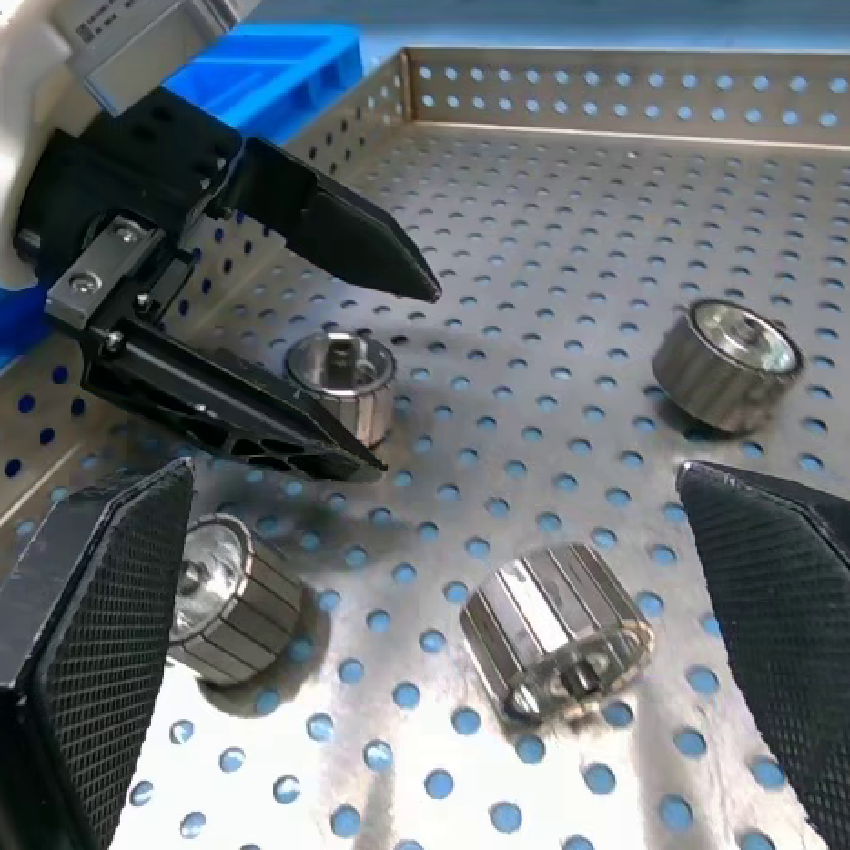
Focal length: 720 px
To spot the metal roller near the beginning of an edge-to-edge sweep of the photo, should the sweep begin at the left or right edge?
Right
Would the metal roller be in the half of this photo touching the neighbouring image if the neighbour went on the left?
No
